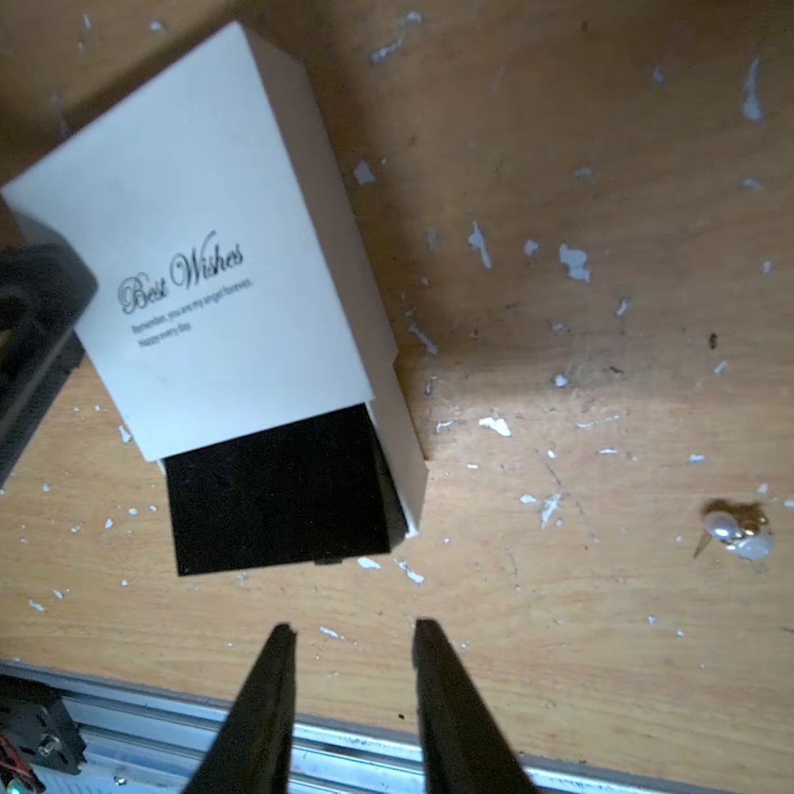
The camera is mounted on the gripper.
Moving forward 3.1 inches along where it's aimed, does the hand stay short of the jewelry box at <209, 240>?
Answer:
no
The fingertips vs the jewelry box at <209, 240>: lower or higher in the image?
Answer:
lower
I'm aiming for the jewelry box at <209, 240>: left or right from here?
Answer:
left
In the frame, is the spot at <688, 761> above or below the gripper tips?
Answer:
below
